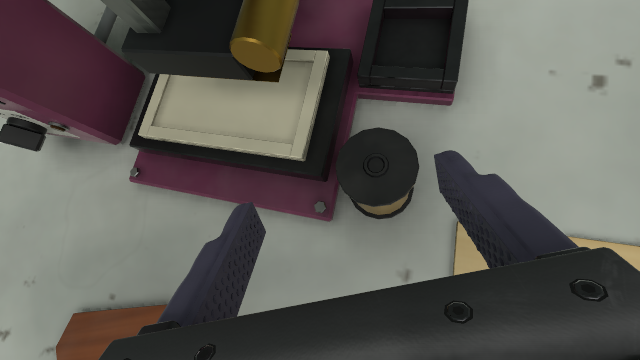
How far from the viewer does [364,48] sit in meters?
0.289

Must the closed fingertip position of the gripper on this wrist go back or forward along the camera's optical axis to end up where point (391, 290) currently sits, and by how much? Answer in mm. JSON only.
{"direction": "back", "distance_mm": 90}

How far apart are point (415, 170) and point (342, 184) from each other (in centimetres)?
5.2

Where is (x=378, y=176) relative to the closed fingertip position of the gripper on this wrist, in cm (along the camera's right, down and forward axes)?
(3.0, -1.0, 6.3)

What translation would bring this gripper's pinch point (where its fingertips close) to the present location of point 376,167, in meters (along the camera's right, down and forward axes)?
(0.029, -0.017, 0.066)

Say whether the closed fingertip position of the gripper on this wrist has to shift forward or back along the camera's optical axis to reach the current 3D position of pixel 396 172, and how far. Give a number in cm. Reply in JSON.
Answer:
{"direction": "forward", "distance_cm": 6.2}

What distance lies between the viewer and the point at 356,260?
0.895 feet

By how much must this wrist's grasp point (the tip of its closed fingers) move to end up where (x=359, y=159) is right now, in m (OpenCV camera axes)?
(0.017, -0.023, 0.071)

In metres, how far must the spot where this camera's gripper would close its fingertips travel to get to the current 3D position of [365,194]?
0.066

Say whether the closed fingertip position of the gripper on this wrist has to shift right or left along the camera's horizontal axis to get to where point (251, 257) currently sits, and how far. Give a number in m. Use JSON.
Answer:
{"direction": "left", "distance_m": 0.043}

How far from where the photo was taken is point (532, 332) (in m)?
0.047

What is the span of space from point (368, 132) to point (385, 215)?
85mm

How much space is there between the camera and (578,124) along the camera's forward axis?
0.259m

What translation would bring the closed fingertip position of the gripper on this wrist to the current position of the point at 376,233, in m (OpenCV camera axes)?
(0.039, 0.041, 0.123)

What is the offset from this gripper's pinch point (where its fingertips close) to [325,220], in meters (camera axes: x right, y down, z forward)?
(-0.007, 0.029, 0.127)

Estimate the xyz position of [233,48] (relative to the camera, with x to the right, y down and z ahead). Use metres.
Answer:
(-0.050, -0.076, 0.175)

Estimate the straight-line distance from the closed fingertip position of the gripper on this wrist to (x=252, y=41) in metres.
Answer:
0.097

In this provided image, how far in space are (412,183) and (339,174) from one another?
5.2 centimetres

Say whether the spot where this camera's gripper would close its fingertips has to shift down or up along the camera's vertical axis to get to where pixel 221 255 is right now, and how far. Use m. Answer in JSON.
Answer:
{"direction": "down", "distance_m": 0.022}

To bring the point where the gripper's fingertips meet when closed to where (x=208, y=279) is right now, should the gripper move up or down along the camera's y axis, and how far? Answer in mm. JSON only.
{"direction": "down", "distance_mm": 27}
